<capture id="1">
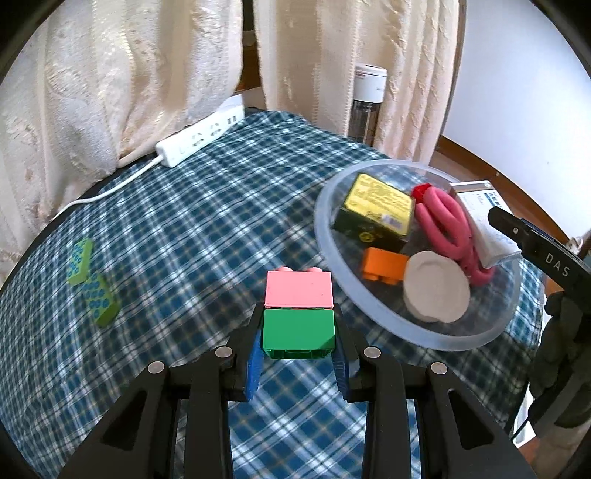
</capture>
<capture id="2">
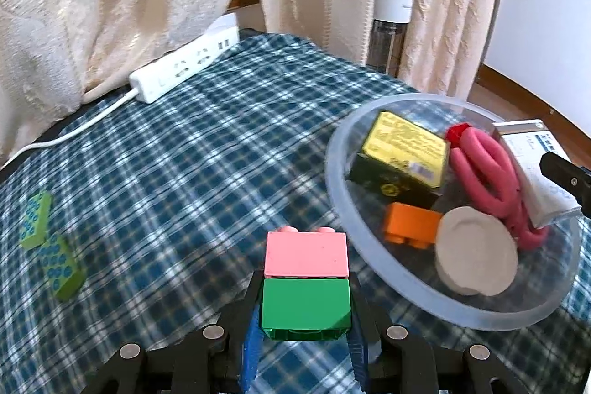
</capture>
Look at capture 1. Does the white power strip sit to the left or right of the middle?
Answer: left
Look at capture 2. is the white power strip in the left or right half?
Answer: left
